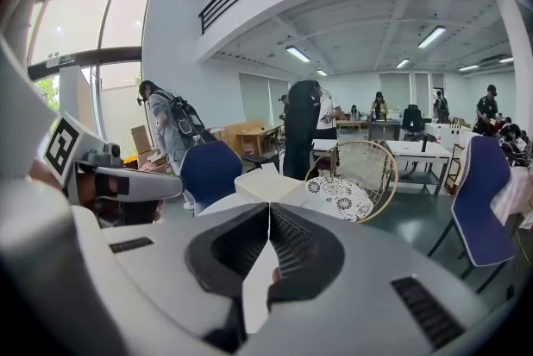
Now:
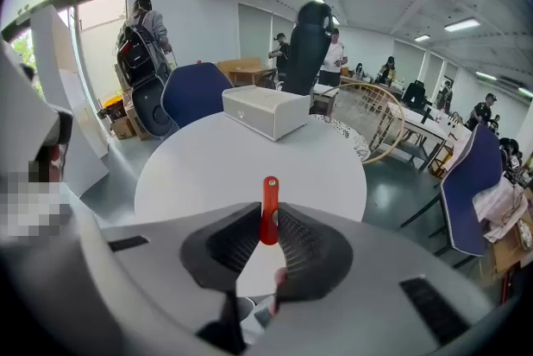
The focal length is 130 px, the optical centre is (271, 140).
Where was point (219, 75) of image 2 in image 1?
[228, 153]
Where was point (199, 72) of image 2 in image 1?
[211, 152]
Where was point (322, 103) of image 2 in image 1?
[325, 157]
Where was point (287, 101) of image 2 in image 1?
[288, 191]
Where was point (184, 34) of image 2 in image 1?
[194, 103]
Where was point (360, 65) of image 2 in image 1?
[354, 106]
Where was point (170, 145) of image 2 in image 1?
hidden
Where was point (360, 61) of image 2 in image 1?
[353, 103]
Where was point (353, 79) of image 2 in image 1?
[350, 121]
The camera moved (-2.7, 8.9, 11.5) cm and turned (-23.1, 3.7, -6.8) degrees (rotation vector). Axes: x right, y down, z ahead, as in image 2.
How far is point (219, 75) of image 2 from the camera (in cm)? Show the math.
Same point in image 1: (228, 153)
Lens distortion: too large to triangulate
Depth ≈ 75.0 cm
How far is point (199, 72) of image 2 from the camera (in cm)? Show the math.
Same point in image 1: (211, 152)
Lens distortion: too large to triangulate
Depth ≈ 70.2 cm
